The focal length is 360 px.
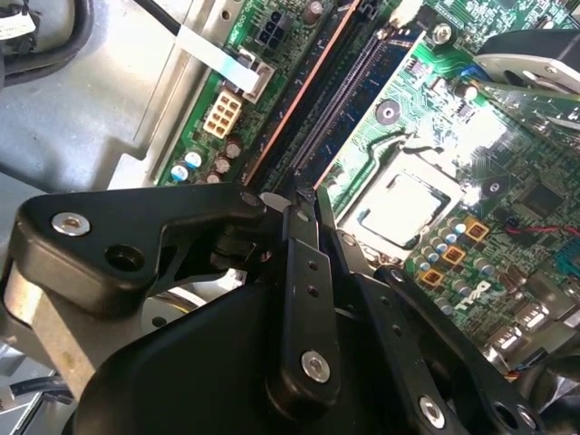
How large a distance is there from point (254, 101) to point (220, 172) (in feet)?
0.119

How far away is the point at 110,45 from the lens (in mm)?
168

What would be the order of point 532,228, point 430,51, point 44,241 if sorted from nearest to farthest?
point 44,241 < point 430,51 < point 532,228

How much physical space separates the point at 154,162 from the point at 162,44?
0.057m

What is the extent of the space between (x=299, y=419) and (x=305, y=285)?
0.031 m

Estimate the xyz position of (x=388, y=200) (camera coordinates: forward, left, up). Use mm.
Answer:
(189, -53, 9)

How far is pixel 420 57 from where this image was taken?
162 mm

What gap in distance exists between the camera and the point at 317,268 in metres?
0.095

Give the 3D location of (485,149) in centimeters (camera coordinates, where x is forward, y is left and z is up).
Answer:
(18.3, -10.1, 3.4)

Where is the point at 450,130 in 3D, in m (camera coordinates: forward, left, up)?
(0.178, -0.081, 0.043)

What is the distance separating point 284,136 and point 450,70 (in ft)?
0.273

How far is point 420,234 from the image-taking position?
20.0 centimetres

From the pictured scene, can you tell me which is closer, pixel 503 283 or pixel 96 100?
pixel 96 100

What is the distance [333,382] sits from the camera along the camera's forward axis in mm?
63

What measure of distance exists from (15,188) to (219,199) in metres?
0.141

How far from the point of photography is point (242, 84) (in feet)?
0.467

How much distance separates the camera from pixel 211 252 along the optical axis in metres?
0.105

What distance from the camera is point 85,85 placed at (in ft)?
0.576

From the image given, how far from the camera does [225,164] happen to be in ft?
0.550

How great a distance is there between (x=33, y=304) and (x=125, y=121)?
0.453 feet

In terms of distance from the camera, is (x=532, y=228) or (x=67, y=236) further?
(x=532, y=228)

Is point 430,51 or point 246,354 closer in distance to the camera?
point 246,354

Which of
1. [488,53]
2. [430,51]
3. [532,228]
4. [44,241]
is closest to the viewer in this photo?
[44,241]
